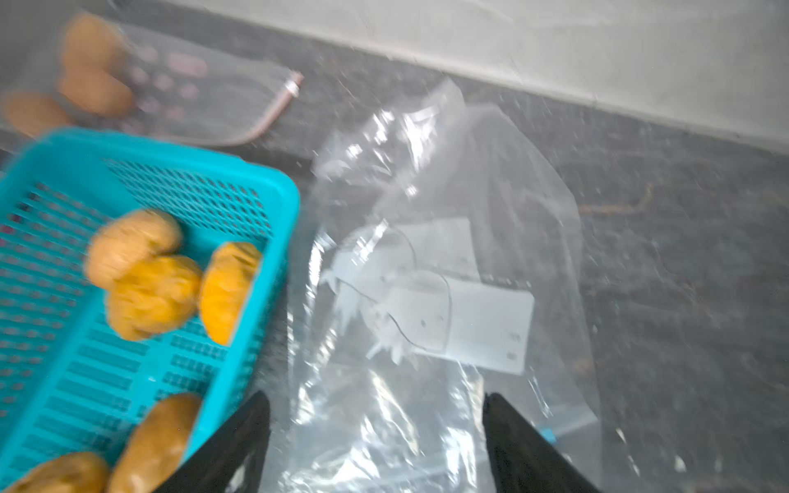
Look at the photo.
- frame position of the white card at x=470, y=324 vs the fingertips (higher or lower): higher
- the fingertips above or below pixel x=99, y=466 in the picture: above
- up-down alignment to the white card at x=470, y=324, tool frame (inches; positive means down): 4.1
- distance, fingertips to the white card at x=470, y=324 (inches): 8.3
